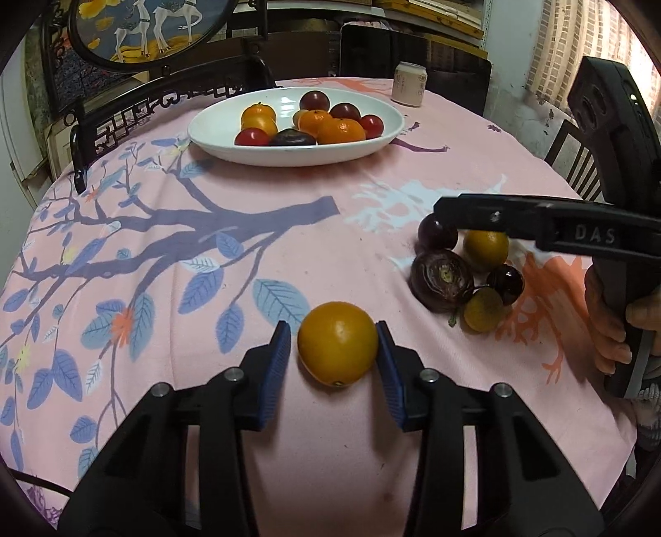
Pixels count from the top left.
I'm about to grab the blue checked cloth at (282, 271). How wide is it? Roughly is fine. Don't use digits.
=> Blue checked cloth not found.
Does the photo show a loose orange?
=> Yes.
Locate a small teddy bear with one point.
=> Not visible.
